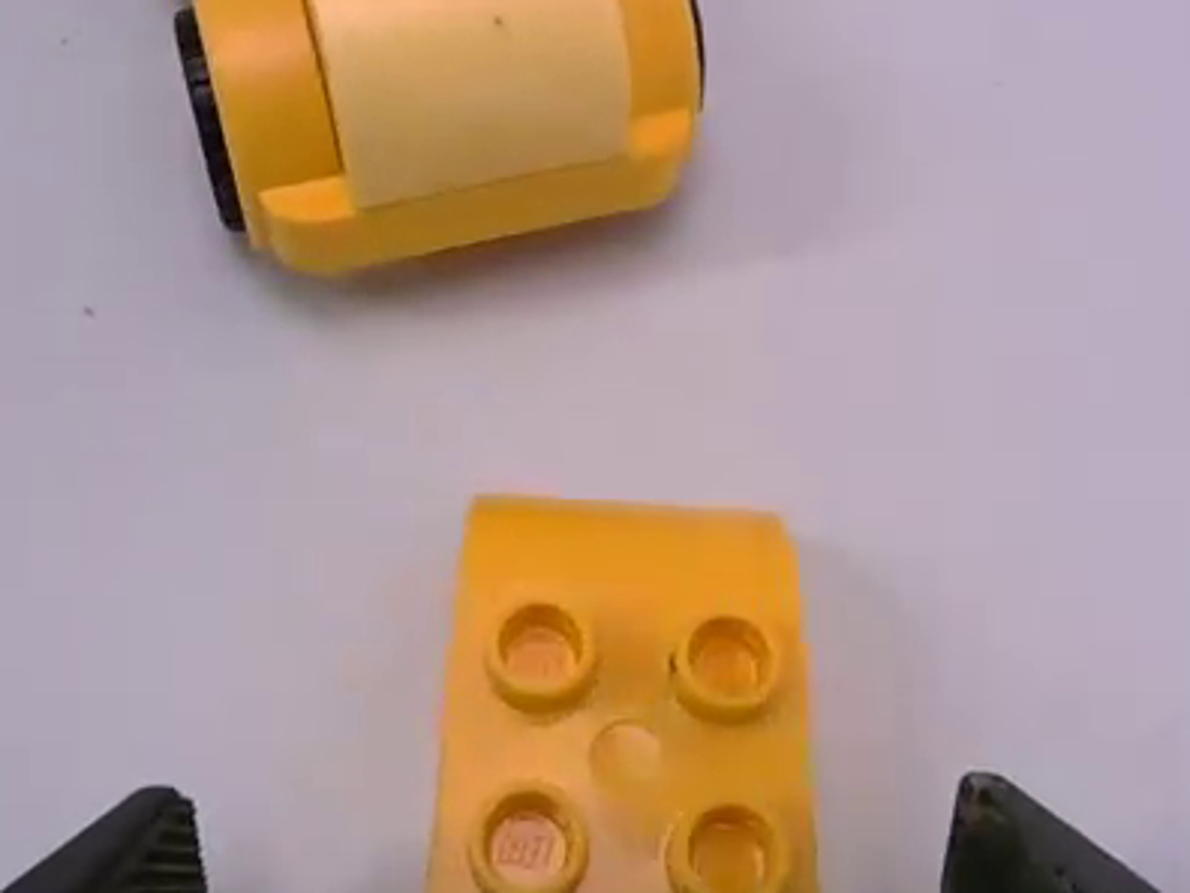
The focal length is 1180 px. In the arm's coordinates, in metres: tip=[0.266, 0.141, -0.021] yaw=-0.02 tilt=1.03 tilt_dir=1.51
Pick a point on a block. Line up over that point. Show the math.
Block: at (623, 735)
Going straight down, the gripper lands at: (571, 849)
Offset right in the image ≈ 0.004 m
Offset up in the image ≈ 0.009 m
Image right, in the arm's axes = (cos(yaw), sin(yaw)) = (cos(-0.02), sin(-0.02)) = (1.000, -0.020)
Image up, in the arm's axes = (-sin(yaw), cos(yaw)) = (0.020, 1.000)
Move = offset right × image right + offset up × image up = 0.004 × (1.000, -0.020) + 0.009 × (0.020, 1.000) = (0.004, 0.009) m
Goal = tip + move = (0.266, 0.141) + (0.004, 0.009) = (0.270, 0.150) m
Length of the move = √(0.004² + 0.009²) = 0.010 m
Lined up before moving (within 0.02 m)? 0.010 < 0.02, so yes
